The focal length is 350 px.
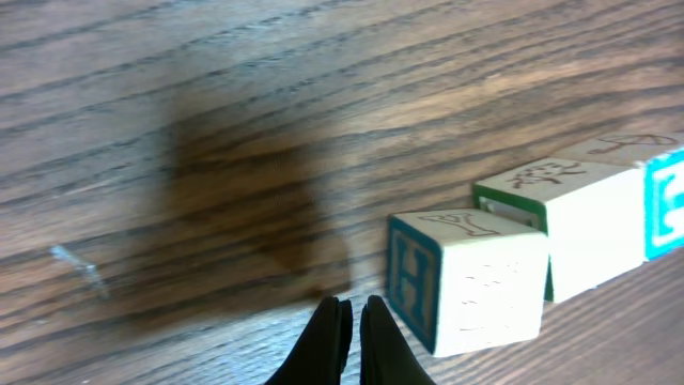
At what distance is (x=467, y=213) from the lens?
10.7 centimetres

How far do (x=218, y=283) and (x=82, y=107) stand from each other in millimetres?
54

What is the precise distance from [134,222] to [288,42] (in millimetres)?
60

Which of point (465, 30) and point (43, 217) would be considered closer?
point (43, 217)

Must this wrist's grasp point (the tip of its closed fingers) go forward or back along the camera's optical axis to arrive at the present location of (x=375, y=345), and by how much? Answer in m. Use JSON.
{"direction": "back", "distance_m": 0.028}

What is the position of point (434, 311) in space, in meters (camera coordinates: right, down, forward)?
(0.022, 0.029, 0.084)

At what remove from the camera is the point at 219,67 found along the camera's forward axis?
3.37 inches

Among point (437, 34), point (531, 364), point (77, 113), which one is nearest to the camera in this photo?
point (77, 113)

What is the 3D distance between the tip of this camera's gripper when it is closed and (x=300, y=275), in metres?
0.017

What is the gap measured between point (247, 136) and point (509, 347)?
0.122 metres

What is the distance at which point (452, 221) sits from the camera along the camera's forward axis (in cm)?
9.8

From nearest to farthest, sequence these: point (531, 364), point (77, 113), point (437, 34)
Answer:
point (77, 113) → point (437, 34) → point (531, 364)

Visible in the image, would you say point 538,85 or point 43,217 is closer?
point 43,217

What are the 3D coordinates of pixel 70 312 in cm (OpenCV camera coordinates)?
(-6.9, 3.0, 8.7)

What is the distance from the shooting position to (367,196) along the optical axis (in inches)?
4.06

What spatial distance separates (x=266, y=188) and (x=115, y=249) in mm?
40

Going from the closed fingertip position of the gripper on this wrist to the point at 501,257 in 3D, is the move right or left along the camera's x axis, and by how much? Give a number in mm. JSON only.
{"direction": "right", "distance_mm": 39}

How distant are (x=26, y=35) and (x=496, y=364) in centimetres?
17.1

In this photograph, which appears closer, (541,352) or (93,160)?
(93,160)

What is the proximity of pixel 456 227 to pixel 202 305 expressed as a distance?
0.073 metres

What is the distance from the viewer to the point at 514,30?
10.6cm

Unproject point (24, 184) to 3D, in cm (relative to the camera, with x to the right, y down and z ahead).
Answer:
(-7.3, -0.2, 7.9)

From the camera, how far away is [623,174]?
0.295ft

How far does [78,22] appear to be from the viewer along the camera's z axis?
7.6cm

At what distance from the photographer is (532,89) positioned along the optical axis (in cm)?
11.2

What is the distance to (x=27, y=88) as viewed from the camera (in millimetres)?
76

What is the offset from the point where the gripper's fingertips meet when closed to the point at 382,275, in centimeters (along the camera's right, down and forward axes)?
(1.3, -0.8, 1.5)
